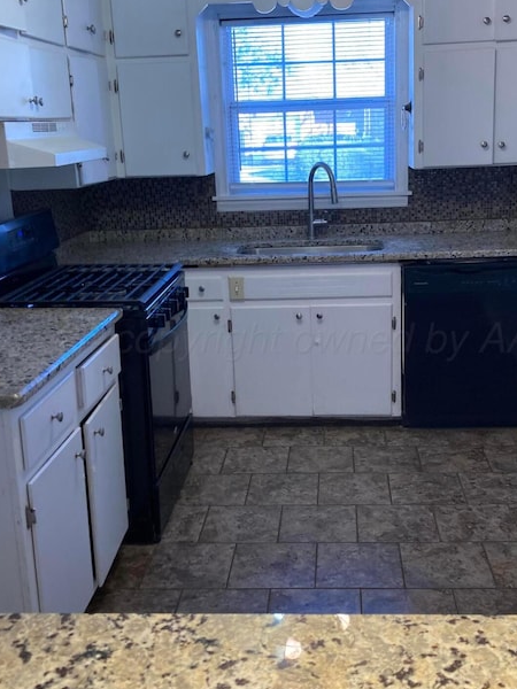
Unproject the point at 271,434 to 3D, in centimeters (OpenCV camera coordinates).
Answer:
(7, 46, 413)

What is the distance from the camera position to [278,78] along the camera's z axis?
4.44 m

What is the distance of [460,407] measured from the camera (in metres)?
4.04

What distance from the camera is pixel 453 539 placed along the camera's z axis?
9.96 feet

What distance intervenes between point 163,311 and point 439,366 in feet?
5.11

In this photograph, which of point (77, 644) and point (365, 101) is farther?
point (365, 101)

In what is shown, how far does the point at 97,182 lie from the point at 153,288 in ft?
2.75

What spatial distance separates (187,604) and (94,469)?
0.57 metres

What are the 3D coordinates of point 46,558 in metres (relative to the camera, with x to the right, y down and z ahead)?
(-0.56, 0.57, 2.15)

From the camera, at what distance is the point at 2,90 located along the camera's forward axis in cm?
269

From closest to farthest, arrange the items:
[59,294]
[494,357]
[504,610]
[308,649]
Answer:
[308,649] < [504,610] < [59,294] < [494,357]

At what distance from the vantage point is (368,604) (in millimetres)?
2650

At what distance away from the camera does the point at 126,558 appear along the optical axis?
119 inches

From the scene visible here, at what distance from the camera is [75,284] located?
10.9 ft

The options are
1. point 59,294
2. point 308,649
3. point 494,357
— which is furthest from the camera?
point 494,357

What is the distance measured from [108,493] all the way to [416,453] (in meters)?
1.66

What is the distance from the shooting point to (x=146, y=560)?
9.81 ft

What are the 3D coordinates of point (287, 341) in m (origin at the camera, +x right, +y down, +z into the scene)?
(0.15, -0.01, 4.06)

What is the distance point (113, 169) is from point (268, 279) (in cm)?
102

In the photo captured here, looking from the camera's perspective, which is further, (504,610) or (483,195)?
(483,195)

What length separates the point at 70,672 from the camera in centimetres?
88

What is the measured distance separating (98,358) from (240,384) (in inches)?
62.6
